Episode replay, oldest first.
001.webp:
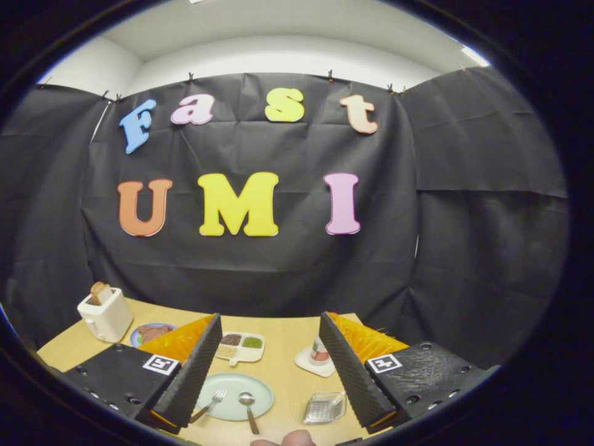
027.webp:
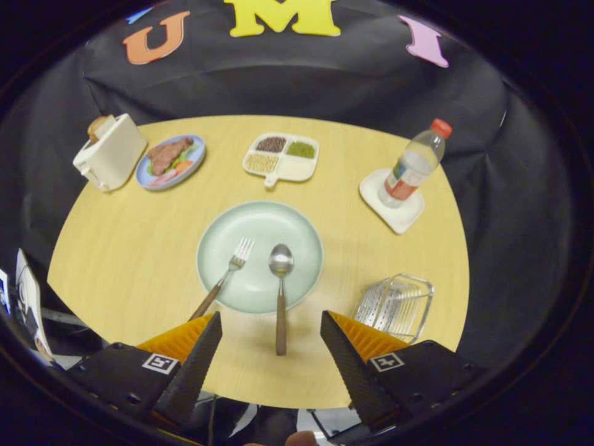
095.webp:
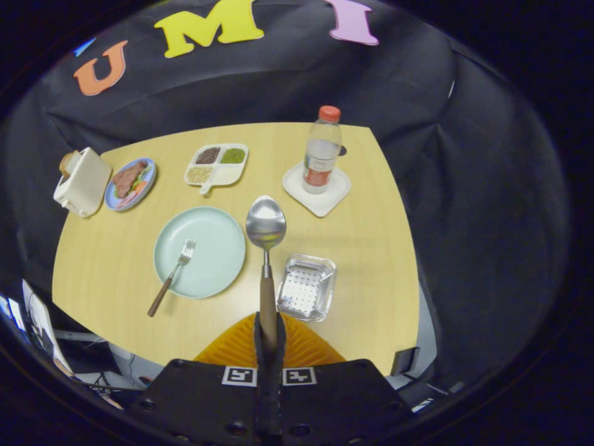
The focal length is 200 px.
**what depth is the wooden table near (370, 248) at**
approximately 15.2 in

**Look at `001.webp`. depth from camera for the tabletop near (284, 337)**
approximately 23.0 in

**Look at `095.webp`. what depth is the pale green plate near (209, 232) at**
approximately 15.0 in

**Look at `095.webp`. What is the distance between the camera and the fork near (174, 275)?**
approximately 12.9 in

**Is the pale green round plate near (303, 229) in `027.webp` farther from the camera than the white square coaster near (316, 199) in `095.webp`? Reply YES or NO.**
NO

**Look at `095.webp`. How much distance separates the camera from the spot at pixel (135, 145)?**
approximately 21.8 in

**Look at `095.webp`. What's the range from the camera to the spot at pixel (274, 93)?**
approximately 21.8 in

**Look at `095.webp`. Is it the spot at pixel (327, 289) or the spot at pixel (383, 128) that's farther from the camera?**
the spot at pixel (383, 128)

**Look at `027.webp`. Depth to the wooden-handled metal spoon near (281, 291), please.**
approximately 10.5 in

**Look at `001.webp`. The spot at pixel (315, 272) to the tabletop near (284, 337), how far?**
approximately 14.5 in

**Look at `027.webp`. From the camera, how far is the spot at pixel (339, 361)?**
approximately 3.6 in

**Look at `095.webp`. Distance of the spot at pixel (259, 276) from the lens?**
approximately 13.7 in

